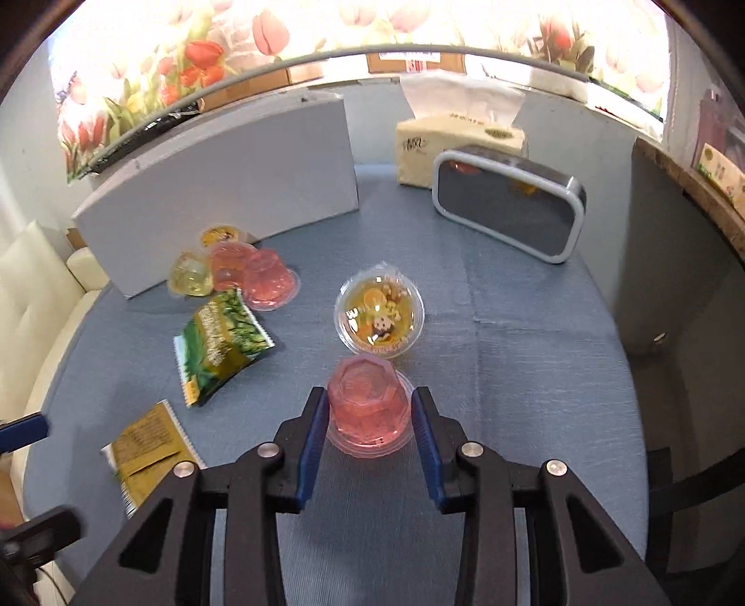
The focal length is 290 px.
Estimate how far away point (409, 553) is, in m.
0.099
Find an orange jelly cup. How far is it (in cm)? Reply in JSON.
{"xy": [380, 316], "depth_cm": 14.3}
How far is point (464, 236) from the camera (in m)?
0.236
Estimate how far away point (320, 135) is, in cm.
20.8
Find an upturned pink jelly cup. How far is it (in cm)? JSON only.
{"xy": [367, 403], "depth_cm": 10.8}
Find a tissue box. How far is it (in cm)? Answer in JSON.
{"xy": [459, 138], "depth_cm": 22.8}
